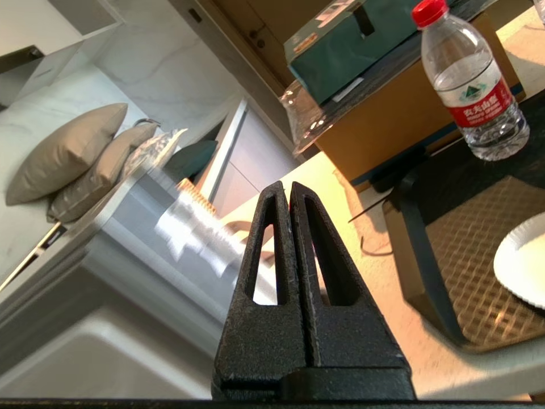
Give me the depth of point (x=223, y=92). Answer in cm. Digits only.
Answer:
206.7
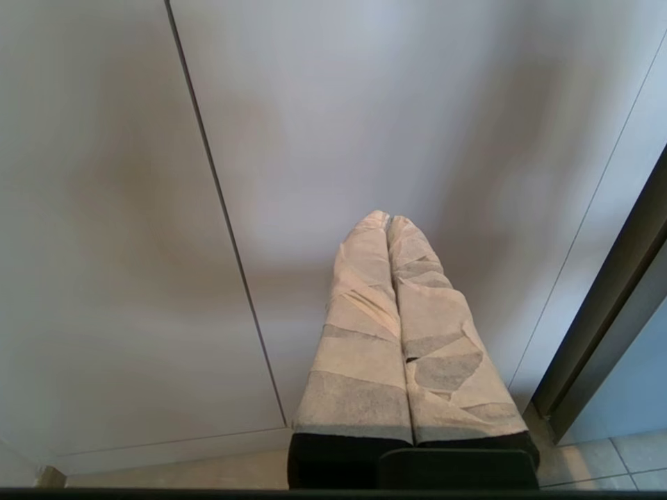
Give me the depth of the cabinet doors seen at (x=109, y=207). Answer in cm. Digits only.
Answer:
48.2
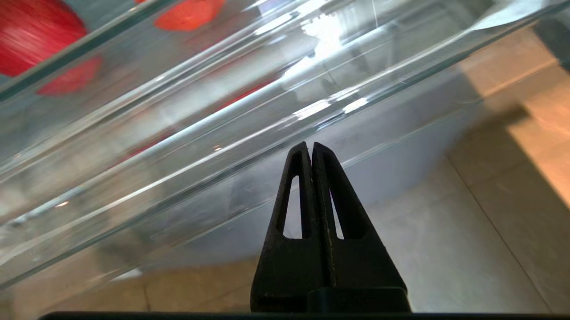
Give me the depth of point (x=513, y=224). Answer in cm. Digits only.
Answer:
83.9
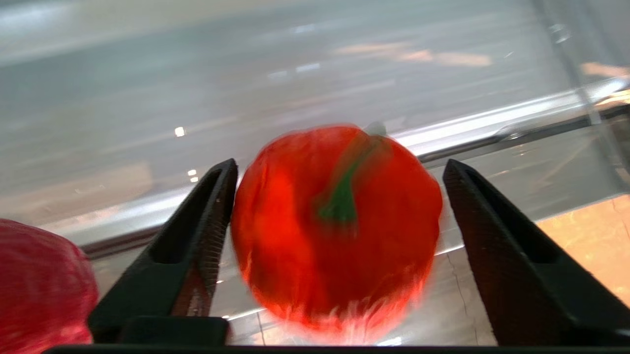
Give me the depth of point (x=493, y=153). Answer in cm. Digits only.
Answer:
22.8
